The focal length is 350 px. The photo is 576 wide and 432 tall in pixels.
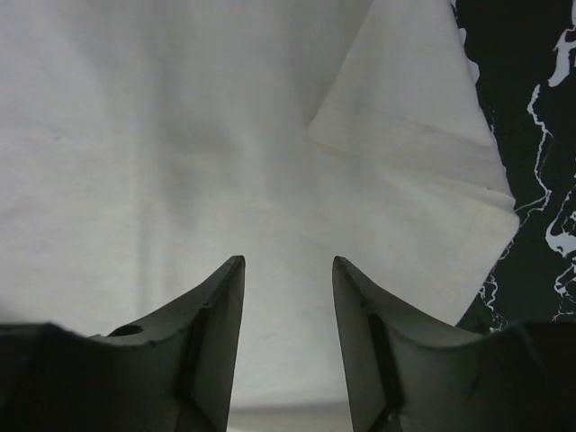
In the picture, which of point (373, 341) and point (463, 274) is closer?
point (373, 341)

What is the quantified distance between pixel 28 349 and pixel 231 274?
8.7 centimetres

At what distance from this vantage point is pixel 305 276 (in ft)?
0.704

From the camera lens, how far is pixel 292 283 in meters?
0.217

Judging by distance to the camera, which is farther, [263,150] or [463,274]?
[463,274]

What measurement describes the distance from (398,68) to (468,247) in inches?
4.57

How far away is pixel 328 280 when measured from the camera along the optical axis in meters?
0.218

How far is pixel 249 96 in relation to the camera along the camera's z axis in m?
0.155

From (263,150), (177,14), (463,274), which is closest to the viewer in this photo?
(177,14)

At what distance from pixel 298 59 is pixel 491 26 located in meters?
0.082

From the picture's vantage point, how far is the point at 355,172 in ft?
0.585

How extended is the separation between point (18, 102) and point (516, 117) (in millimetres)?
226

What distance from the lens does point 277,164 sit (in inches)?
6.83

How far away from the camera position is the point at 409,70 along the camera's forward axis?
0.153 metres

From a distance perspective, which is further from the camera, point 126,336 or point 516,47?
point 516,47

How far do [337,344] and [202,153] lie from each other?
0.545 ft

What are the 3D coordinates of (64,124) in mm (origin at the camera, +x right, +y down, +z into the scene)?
(-102, -43, 157)

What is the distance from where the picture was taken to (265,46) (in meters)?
0.145

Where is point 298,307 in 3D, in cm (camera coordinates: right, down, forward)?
(0.4, 5.7, 23.0)

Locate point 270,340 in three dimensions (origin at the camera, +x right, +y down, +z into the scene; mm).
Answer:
(-15, 84, 246)

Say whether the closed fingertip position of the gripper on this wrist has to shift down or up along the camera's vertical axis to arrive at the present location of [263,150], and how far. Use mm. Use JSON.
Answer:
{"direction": "up", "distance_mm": 53}

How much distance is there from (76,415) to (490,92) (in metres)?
0.186

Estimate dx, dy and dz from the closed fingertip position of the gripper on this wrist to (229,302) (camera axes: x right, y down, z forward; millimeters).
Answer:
(-18, 6, -39)

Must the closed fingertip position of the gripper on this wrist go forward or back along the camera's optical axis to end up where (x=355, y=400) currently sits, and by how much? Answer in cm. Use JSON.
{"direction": "back", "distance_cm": 5.0}

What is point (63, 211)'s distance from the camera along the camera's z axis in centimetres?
18.1

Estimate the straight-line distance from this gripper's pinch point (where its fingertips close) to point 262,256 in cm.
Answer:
5.8

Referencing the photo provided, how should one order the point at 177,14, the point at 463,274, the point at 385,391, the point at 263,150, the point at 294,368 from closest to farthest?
the point at 385,391
the point at 177,14
the point at 263,150
the point at 463,274
the point at 294,368
